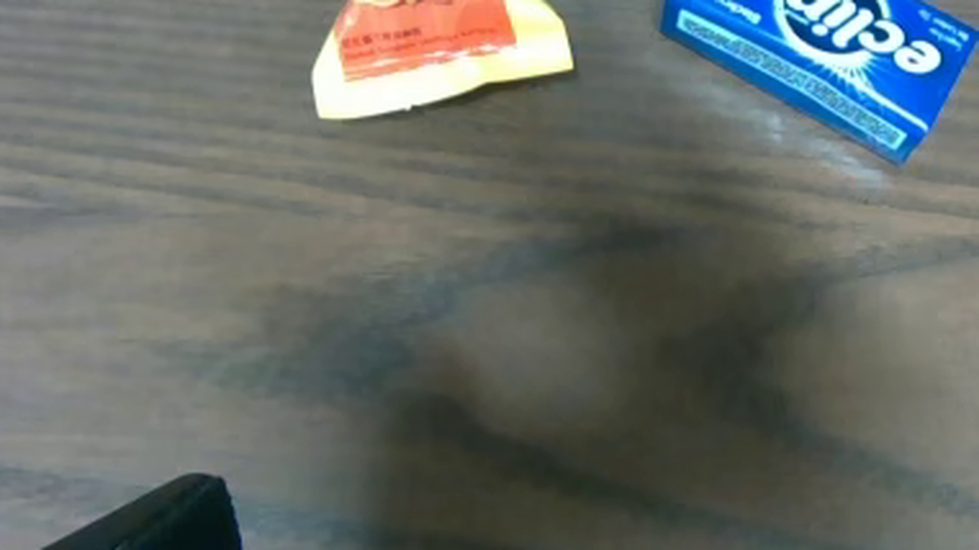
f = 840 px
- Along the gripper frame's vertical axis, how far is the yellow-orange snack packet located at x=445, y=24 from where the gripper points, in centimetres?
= up: 2.6
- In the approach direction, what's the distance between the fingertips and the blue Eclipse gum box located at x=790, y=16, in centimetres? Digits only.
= 14.7
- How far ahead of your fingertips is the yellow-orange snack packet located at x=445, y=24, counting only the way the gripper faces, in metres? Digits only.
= 0.141
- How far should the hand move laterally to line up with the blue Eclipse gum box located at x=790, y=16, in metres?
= right: 0.045
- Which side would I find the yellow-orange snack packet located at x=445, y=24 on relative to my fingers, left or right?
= left
